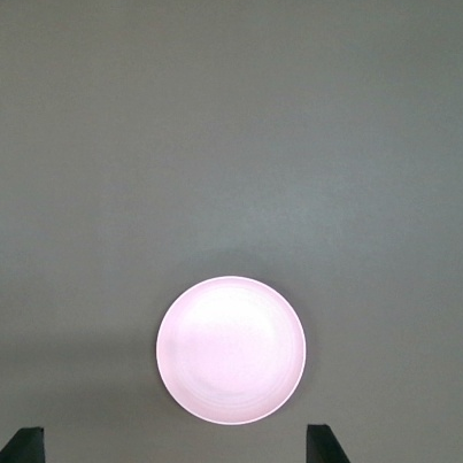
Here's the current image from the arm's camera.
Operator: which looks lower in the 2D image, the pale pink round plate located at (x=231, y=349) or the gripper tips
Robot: the gripper tips
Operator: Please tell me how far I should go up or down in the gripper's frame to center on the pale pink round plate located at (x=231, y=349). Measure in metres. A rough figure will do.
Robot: down 0.10
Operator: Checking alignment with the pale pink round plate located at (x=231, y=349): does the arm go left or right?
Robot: right
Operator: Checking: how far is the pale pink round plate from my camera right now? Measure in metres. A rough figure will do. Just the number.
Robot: 0.60
